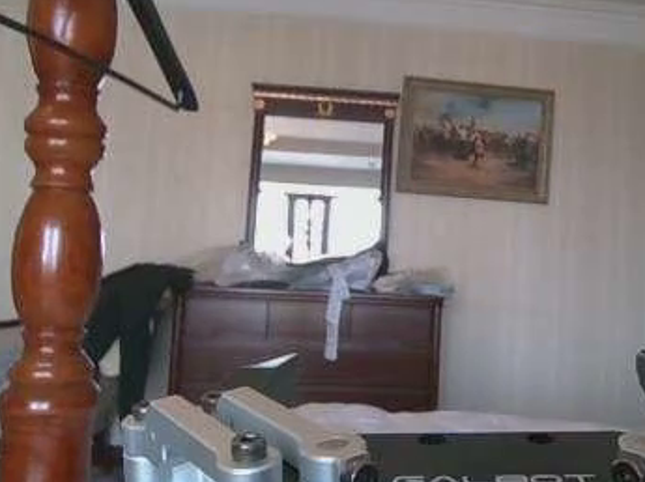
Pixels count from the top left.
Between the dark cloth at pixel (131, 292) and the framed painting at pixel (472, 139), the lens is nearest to the dark cloth.
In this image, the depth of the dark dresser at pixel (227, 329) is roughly 3.2 meters.
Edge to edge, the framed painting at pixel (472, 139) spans 0.8 meters.
